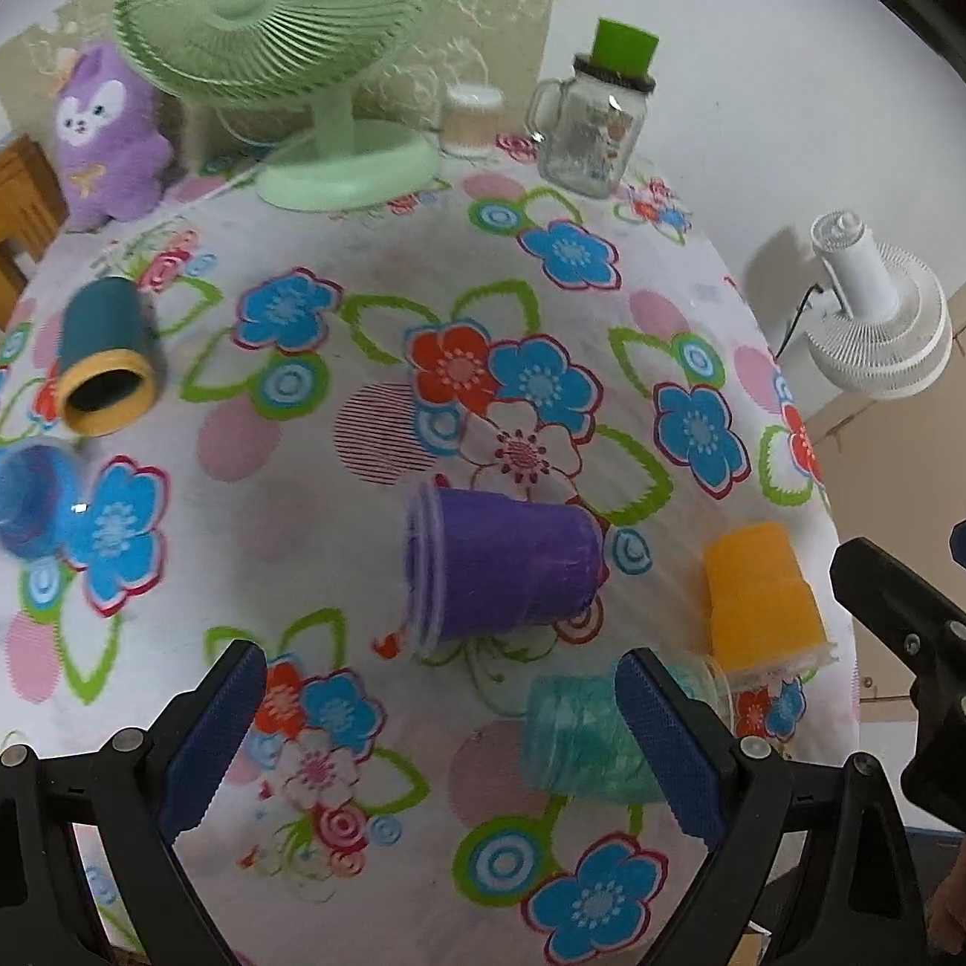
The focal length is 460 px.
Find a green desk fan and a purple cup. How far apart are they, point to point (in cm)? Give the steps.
Green desk fan: at (336, 155), depth ≈ 30.6 cm
Purple cup: at (489, 562), depth ≈ 16.3 cm
Difference across the image ≈ 35.7 cm
Depth difference = 30.6 - 16.3 = 14.3 cm
Total distance = √(difference across the image² + depth difference²) = √(35.7² + 14.3²) = 38.5 cm
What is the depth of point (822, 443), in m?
0.98
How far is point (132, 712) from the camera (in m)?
0.19
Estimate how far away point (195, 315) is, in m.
0.27
